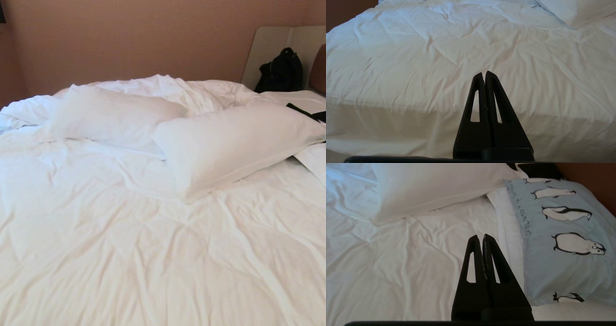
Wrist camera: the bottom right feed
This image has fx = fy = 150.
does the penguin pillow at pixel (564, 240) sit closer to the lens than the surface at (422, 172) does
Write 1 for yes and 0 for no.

1

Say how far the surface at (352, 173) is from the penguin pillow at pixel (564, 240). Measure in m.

1.044

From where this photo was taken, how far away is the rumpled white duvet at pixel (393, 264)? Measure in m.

0.485

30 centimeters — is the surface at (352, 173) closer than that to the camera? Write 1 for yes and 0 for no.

0

